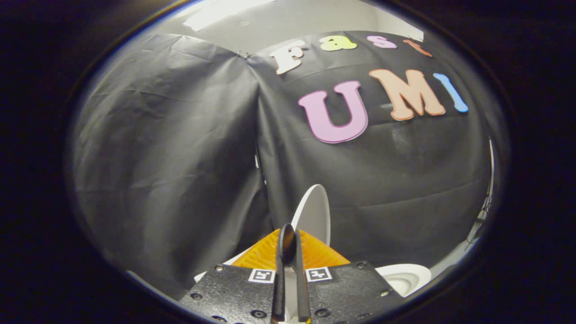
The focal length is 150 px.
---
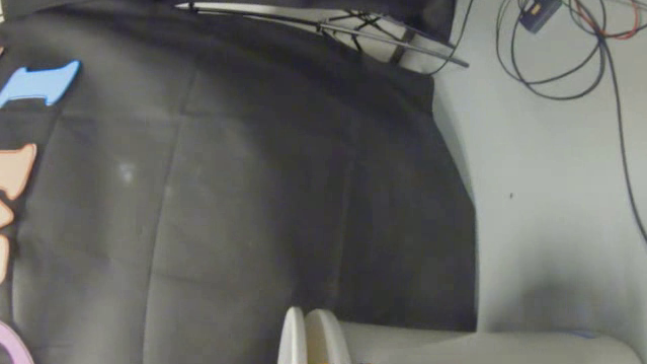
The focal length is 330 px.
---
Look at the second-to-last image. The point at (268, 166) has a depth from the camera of 57.1 centimetres.
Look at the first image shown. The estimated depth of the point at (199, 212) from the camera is 34.2 centimetres.
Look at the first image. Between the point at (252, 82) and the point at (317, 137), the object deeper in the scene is the point at (252, 82).
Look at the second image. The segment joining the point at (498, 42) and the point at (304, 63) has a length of 39.6 centimetres.
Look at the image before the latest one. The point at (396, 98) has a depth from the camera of 40.8 centimetres.
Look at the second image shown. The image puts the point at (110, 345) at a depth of 40.1 centimetres.
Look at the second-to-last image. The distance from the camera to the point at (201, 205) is 35.2 centimetres.
